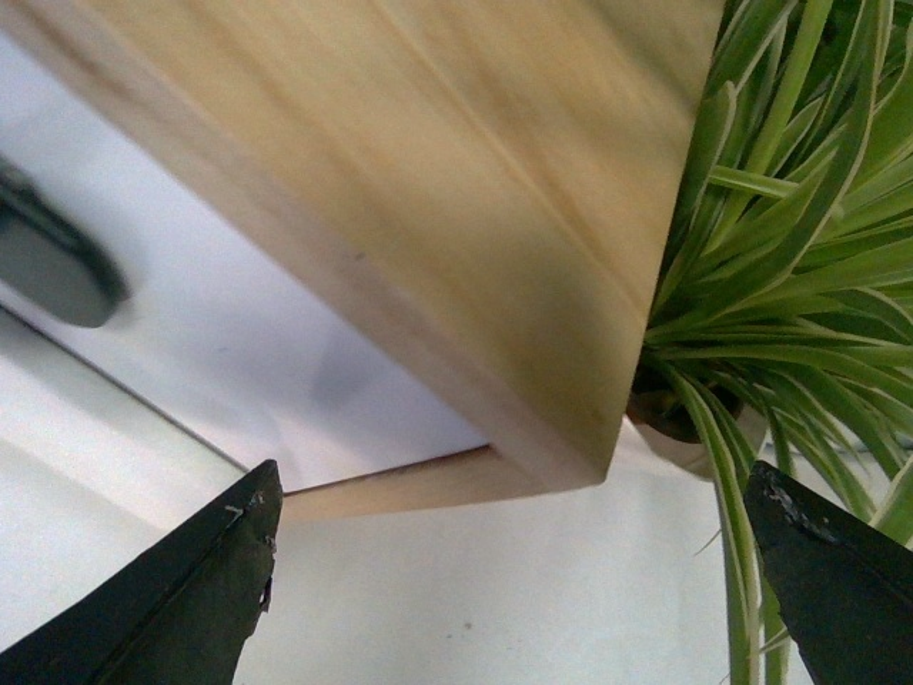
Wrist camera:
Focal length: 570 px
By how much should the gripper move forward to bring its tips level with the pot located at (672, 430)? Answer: About 11.6 cm.
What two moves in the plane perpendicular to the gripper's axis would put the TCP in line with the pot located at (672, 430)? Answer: Shift 8.3 cm to the right and 8.1 cm down.
